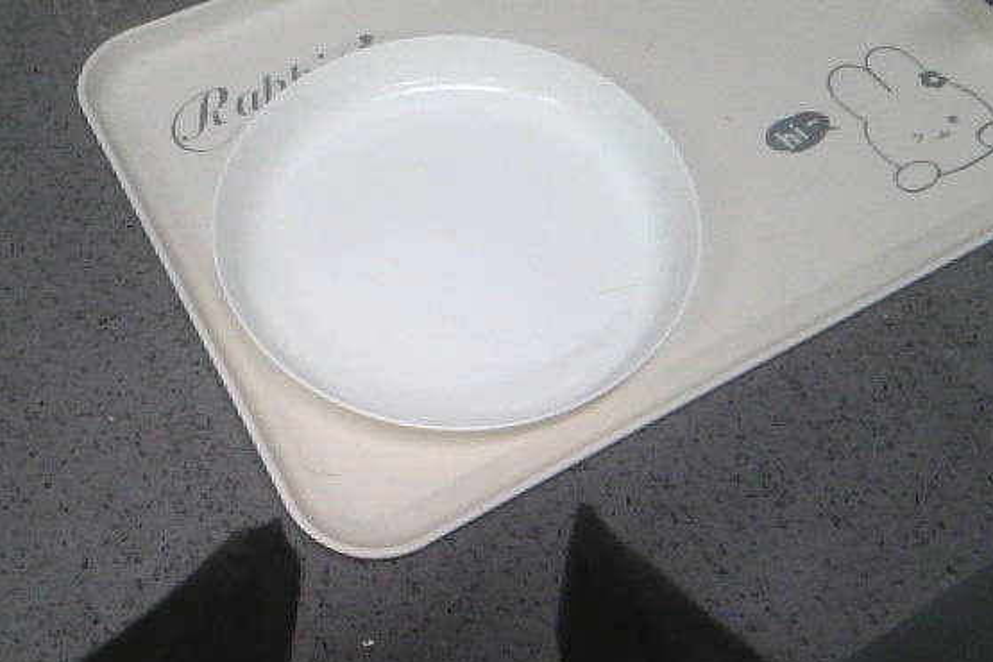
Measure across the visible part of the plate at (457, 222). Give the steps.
True size: about 18.4 cm
Edges: (213, 233), (700, 233)
Size in pixels = 700 - 213 = 487 px
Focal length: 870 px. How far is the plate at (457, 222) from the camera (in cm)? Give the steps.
Depth = focal length * true size / size in pixels = 870 * 18.4 / 487 = 32.9 cm
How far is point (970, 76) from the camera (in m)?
0.392
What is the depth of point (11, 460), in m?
0.310
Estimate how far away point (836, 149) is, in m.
0.373
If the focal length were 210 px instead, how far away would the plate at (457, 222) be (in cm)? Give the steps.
Depth = focal length * true size / size in pixels = 210 * 18.4 / 487 = 7.9 cm
